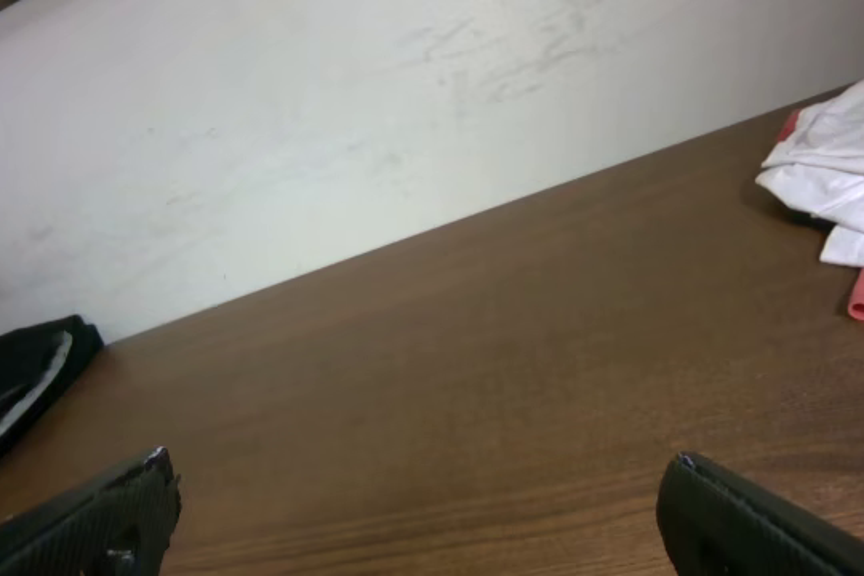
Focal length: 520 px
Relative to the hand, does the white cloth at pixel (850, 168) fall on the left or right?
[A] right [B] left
A
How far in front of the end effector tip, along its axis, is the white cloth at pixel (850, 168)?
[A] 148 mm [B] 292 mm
B
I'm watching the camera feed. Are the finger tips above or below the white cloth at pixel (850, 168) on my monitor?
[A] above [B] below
B
